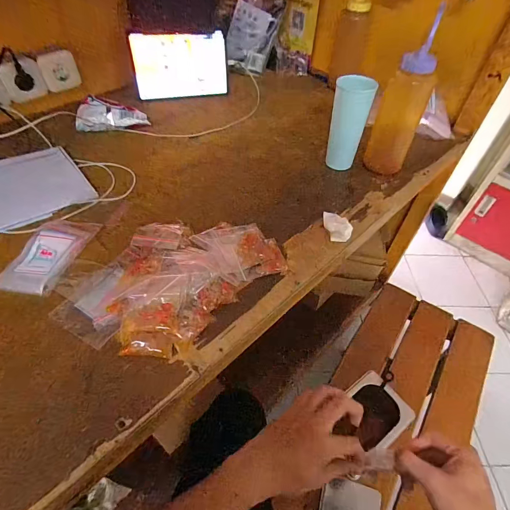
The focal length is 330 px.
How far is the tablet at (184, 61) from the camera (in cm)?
88.2
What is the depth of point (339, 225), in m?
0.572
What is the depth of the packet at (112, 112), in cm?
78.9
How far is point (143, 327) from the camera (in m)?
0.415
